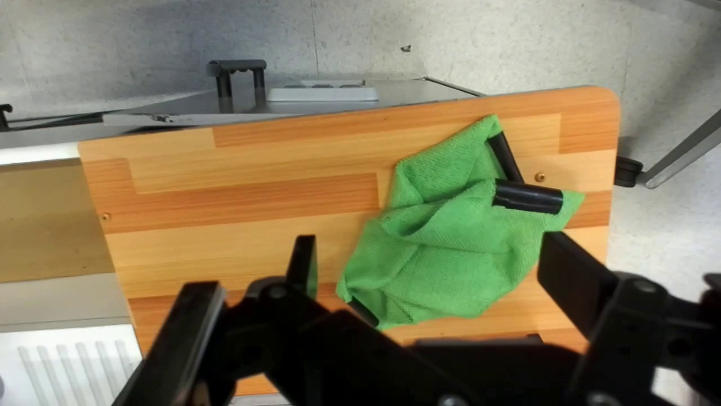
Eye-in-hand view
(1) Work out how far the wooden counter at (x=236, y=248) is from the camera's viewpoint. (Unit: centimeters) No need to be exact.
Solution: 34
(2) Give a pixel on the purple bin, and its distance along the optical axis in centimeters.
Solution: Purple bin not found.
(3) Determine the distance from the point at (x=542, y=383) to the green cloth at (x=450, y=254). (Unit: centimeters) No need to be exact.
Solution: 23
